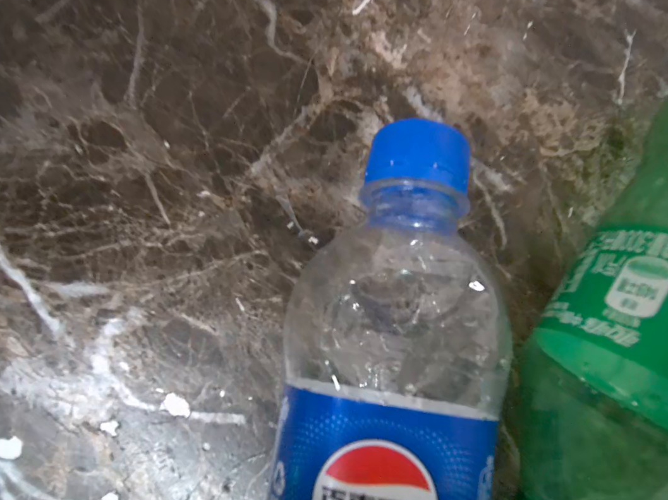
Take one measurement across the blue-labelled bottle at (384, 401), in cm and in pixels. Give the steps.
Physical size ≈ 5.1 cm
Endpoints: (284, 396), (499, 408)
Size in pixels = √((499 − 284)² + (408 − 396)²) = 215 px
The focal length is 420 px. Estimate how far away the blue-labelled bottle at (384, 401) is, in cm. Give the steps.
Distance = focal length × physical size / size in pixels = 420 × 5.1 / 215 = 10.0 cm
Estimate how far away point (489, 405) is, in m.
0.099
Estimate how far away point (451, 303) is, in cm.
10.0
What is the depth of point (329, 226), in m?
0.146
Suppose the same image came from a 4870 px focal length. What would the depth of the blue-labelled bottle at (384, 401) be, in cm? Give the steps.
Distance = focal length × physical size / size in pixels = 4870 × 5.1 / 215 = 115.5 cm
